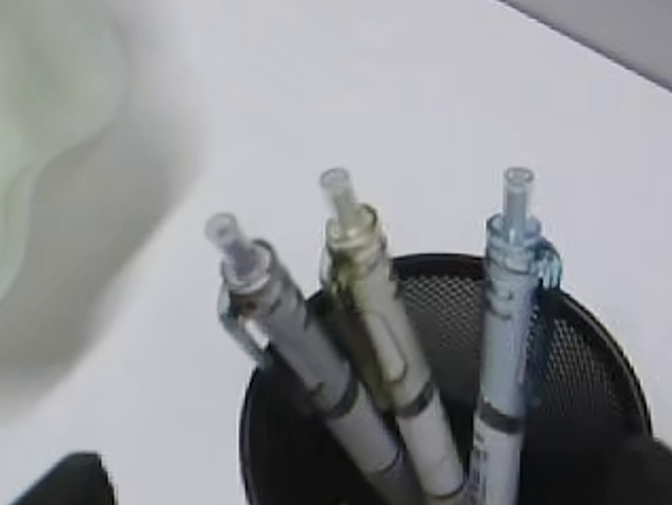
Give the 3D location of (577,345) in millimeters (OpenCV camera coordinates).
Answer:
(57, 22, 240)

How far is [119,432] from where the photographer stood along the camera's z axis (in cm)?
29.4

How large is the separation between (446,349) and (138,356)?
9.9cm

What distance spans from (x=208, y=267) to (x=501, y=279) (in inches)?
6.27

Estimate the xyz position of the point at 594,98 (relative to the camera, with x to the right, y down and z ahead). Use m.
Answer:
(0.085, -0.051, 0.342)

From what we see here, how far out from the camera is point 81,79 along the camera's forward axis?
311 millimetres

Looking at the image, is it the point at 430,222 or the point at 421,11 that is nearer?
the point at 430,222

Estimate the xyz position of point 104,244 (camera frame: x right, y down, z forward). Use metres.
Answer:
(-0.071, -0.002, 0.321)

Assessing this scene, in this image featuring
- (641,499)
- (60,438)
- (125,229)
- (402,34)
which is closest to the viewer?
(641,499)

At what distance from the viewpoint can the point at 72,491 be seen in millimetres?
104

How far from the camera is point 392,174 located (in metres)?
0.331

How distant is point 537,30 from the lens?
1.161 ft

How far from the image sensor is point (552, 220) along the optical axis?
0.323m

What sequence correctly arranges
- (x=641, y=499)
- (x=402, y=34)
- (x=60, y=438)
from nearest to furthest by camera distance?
(x=641, y=499) → (x=60, y=438) → (x=402, y=34)

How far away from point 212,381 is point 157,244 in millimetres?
49

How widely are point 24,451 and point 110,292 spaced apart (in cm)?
5.2

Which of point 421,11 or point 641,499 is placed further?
point 421,11

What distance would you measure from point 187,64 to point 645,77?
0.498 ft

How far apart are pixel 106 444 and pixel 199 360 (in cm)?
3.5

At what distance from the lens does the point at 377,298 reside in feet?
0.555

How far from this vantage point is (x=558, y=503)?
0.253 meters

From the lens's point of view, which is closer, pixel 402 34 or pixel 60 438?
pixel 60 438

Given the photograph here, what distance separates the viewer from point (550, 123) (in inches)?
13.32
